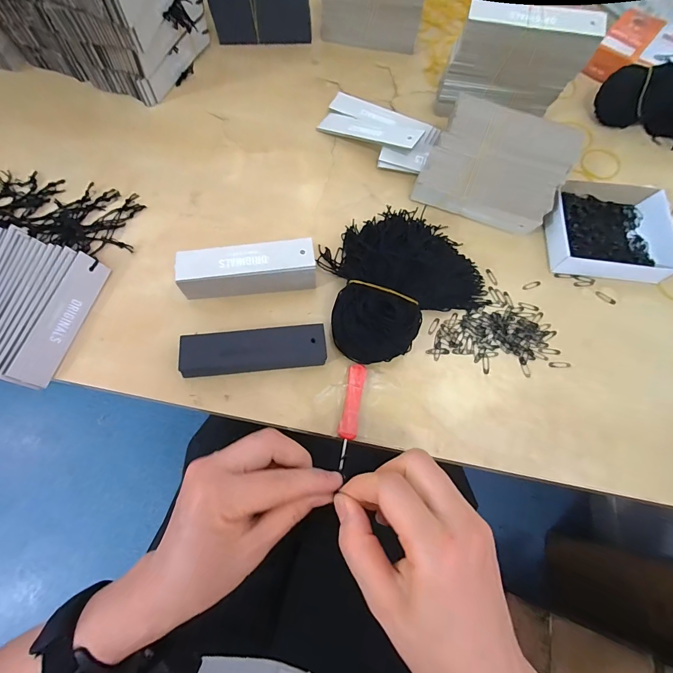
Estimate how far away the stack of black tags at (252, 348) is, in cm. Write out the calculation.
Edge pixels: (178, 358), (326, 344)
Real size parallel to the image plane ≈ 13.3 cm
Apparent size = √((326 − 178)² + (358 − 344)²) = 149 px
Focal length ≈ 350 px
Distance = focal length × real size / apparent size = 350 × 13.3 / 149 = 31.2 cm
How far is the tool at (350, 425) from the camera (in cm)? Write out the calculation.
Edge pixels: (359, 364), (340, 472)
Real size parallel to the image plane ≈ 9.4 cm
Apparent size = √((359 − 340)² + (472 − 364)²) = 110 px
Distance = focal length × real size / apparent size = 350 × 9.4 / 110 = 29.9 cm
